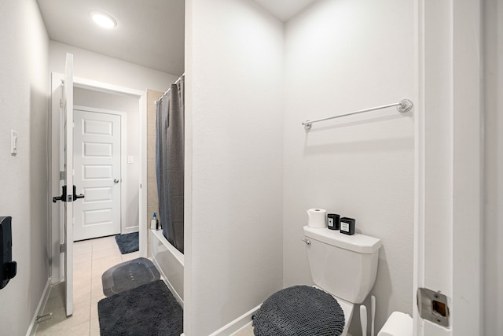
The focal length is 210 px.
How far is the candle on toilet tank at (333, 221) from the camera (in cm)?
131.5
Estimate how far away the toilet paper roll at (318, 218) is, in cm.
136.3
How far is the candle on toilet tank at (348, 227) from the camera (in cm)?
124.2
